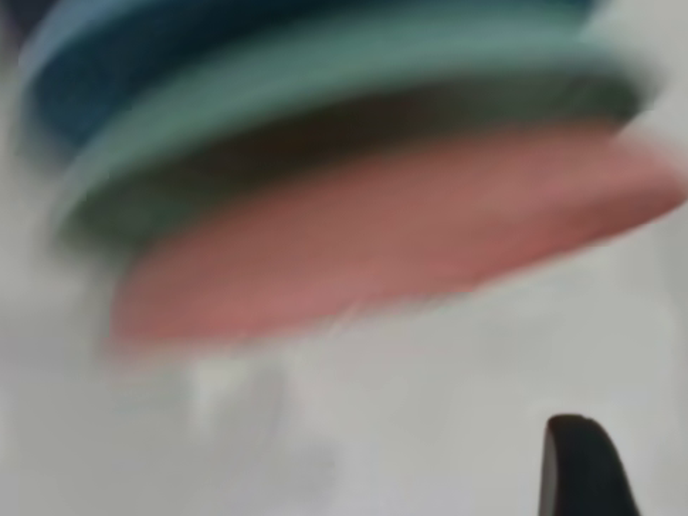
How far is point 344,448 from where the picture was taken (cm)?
28.2
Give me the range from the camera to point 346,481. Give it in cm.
28.0
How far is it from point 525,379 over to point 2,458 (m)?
0.168
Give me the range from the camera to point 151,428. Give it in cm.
27.6
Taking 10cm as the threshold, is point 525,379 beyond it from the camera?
Yes.
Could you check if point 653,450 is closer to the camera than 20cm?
No.
